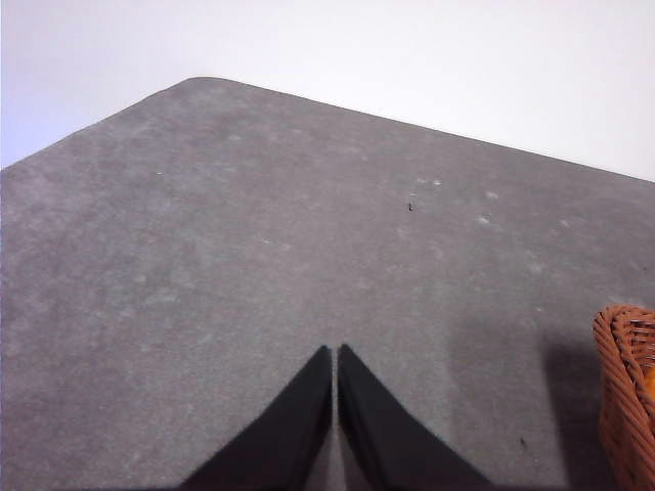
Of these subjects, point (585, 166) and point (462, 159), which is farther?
point (585, 166)

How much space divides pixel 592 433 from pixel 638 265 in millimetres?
264

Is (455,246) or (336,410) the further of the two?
(455,246)

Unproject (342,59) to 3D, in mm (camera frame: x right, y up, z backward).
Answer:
(2, 277, -698)

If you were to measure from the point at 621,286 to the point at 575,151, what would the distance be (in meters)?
0.348

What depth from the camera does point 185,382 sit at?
255 mm

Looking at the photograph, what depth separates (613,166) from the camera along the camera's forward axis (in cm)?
71.7

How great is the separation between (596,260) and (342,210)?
0.848ft

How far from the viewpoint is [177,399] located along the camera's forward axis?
0.801 feet

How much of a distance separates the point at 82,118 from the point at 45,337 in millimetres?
676

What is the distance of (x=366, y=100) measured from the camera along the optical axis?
0.726 meters

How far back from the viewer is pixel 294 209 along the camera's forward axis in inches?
17.20

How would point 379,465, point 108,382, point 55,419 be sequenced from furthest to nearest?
1. point 108,382
2. point 55,419
3. point 379,465

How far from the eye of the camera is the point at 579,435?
0.277 metres

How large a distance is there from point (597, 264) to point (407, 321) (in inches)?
9.51

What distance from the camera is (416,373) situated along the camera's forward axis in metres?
0.293

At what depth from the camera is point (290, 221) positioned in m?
0.417

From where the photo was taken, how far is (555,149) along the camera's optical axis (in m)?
0.716

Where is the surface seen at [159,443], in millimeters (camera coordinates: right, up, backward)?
(-86, -95, -222)

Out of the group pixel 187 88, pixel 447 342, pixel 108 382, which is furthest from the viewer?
pixel 187 88

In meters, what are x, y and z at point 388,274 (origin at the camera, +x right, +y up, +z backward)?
(0.039, -0.024, -0.378)

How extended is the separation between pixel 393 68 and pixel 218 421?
0.592m
